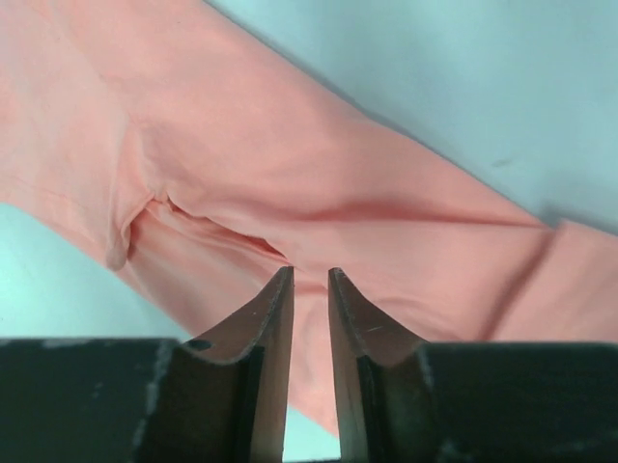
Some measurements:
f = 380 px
| approach-axis distance from the fingertips to the pink cloth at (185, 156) (inches) | 4 |
| left or right from the fingertips to the pink cloth | left |
